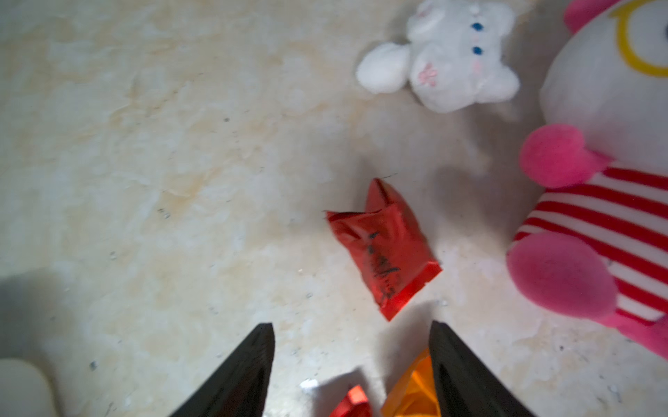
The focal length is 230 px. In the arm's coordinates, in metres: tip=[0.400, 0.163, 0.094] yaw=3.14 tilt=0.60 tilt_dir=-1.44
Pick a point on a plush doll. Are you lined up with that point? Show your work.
Plush doll: at (596, 216)
Spot straight below the gripper: (348, 292)
Offset right in the picture: about 0.133 m
Offset up in the picture: about 0.050 m
Picture right, in the arm's axes = (cos(yaw), sin(yaw)) = (cos(3.14), sin(3.14)) = (-1.000, 0.002)
Picture up, in the arm's axes = (-sin(yaw), cos(yaw)) = (-0.002, -1.000)
Move = offset right * picture right + offset up * picture up = 0.133 * (-1.000, 0.002) + 0.050 * (-0.002, -1.000) = (-0.133, -0.050) m
Goal = tip + move = (0.400, 0.163) + (-0.133, -0.050) = (0.267, 0.113) m
Length of the move = sqrt((-0.133)^2 + (-0.050)^2) = 0.142 m
Lined up (within 0.02 m)? 0.142 >= 0.02, so no
